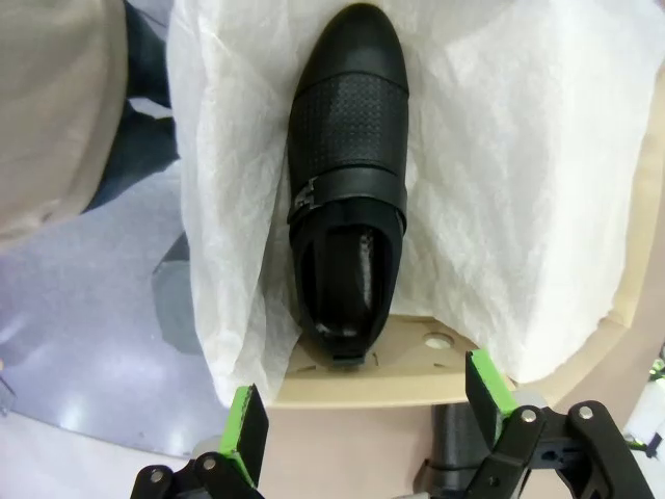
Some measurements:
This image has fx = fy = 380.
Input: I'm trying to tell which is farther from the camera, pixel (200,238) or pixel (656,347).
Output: Pixel (656,347).
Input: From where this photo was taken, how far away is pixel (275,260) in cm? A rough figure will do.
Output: 27 centimetres.
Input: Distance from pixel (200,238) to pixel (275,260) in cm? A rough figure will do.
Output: 7 centimetres.
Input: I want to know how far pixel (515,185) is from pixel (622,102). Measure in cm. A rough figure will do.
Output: 19 centimetres.
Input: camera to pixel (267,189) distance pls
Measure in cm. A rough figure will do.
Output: 25 centimetres.
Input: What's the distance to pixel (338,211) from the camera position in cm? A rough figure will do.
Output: 23 centimetres.
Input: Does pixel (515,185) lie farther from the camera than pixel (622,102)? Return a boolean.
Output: False
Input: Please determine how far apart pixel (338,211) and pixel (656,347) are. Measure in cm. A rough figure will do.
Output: 53 centimetres.
